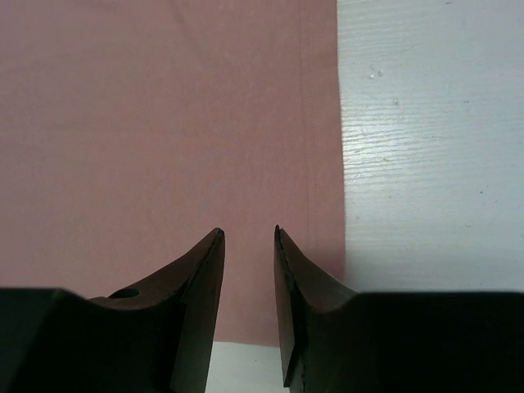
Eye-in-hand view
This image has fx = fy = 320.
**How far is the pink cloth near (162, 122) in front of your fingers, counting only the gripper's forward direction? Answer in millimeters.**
about 129 mm

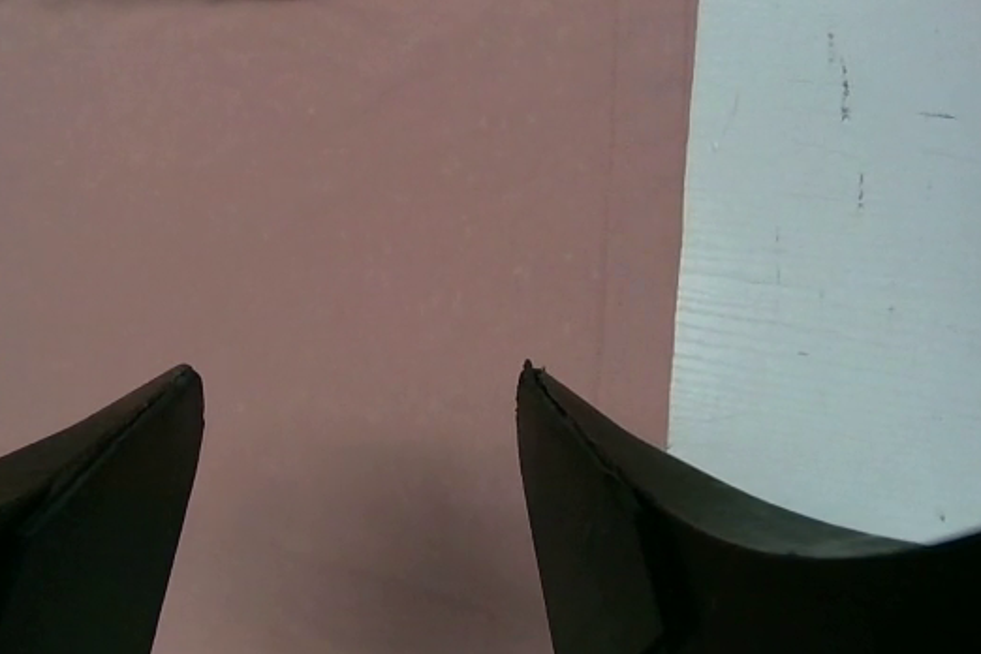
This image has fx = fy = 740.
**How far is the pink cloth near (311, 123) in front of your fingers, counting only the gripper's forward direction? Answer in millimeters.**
about 154 mm

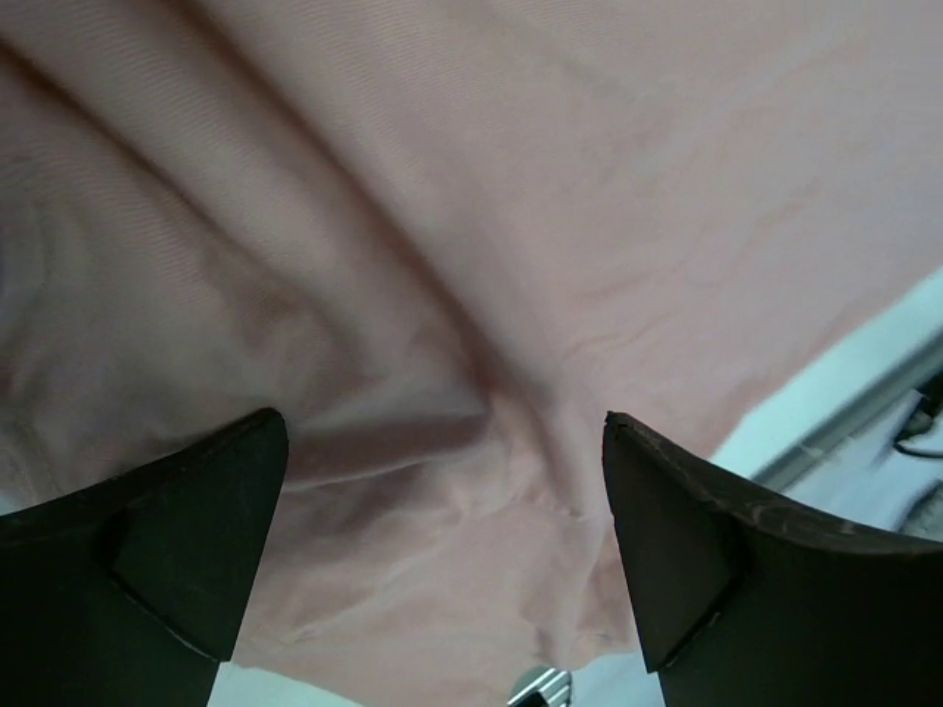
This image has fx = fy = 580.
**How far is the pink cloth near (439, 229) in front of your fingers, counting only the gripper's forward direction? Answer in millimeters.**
about 31 mm

